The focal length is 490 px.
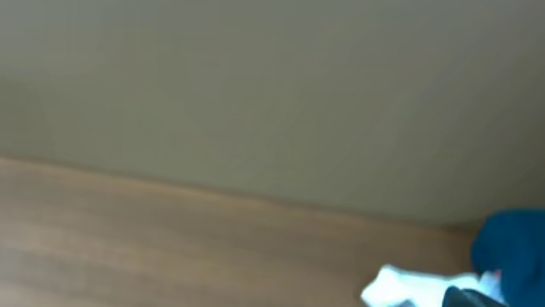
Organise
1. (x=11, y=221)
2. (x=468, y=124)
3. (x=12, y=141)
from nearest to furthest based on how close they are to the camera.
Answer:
(x=11, y=221)
(x=468, y=124)
(x=12, y=141)

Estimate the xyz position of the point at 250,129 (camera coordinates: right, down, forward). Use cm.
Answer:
(-2.9, -3.0, 61.1)

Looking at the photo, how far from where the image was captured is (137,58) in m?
0.570

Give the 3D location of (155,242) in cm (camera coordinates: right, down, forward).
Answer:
(-13.2, 10.0, 54.5)

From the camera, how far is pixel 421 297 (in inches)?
19.89

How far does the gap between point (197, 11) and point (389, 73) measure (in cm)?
22.5

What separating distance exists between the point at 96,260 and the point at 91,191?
0.437 feet

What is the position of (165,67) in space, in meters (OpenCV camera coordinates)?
(-0.128, -0.103, 0.573)

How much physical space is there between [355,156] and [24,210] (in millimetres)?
404

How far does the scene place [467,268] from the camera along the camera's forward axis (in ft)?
1.957

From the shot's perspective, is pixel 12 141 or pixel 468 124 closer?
pixel 468 124

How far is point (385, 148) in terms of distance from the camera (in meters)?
0.615

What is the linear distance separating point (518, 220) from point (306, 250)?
0.782ft

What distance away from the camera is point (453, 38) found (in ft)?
1.767

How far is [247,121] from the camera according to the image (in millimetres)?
606

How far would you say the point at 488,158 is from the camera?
24.12 inches

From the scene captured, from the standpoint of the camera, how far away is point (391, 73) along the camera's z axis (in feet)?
1.845

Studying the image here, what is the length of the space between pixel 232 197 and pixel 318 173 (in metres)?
0.117

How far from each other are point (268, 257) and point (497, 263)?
0.245 m

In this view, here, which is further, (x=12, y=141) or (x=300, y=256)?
(x=12, y=141)

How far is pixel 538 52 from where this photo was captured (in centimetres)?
54.2

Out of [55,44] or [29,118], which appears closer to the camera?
[55,44]

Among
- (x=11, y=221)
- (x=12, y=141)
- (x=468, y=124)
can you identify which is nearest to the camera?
(x=11, y=221)
